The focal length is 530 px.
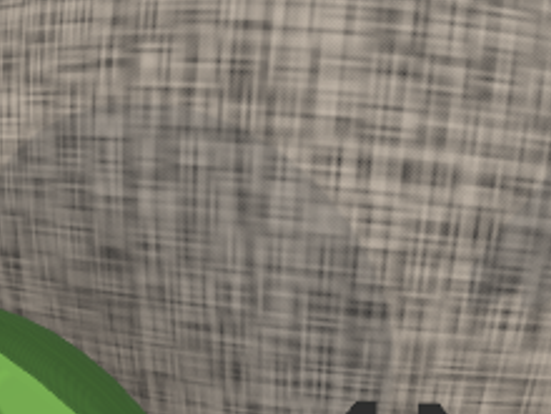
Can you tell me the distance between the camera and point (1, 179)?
132 millimetres

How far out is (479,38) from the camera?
10.0 centimetres

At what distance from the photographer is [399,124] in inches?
4.25

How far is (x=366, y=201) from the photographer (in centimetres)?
11.3

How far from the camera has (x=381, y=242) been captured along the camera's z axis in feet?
0.38
